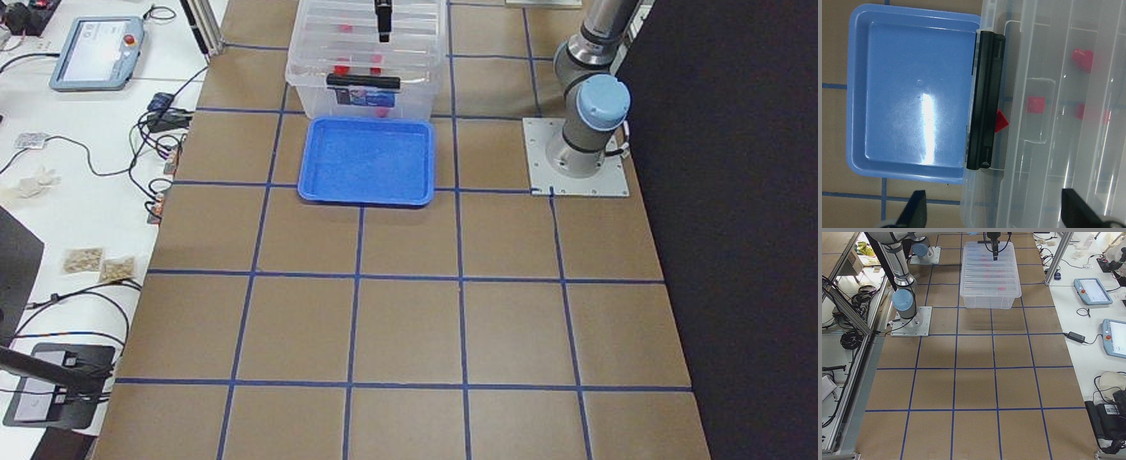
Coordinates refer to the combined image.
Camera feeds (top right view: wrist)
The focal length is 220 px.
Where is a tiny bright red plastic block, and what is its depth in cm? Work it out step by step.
Pixel: (1082, 59)
Opposite edges: (1070, 57), (1091, 61)
Apparent span = sqrt((1091 - 1070)**2 + (61 - 57)**2) = 21 px
Physical span ~ 4.1 cm
Distance = focal length * physical span / apparent span = 220 * 4.1 / 21 = 43.0 cm
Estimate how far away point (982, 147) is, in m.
0.286
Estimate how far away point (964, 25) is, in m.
0.419
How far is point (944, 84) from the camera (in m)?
0.449
